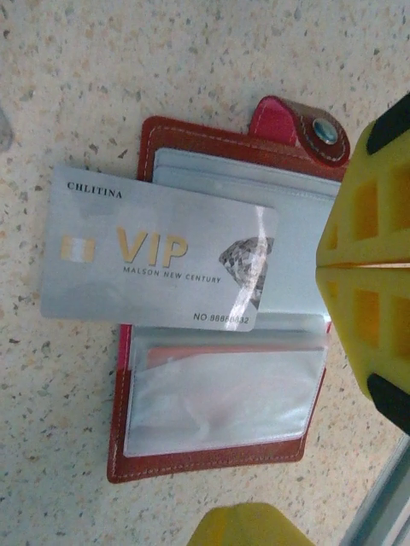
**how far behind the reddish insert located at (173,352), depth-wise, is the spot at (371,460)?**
7.6 cm behind.

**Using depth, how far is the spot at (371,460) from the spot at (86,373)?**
I'd say 19.2 cm.

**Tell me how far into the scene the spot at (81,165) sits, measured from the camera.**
11.9 cm or so.

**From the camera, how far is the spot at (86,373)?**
14.1 cm, roughly.

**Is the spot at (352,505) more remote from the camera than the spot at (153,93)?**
yes

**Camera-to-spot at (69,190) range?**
Roughly 11.7 cm from the viewpoint.

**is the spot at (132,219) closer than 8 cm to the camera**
no

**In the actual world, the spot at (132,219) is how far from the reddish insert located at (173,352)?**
5.7 cm

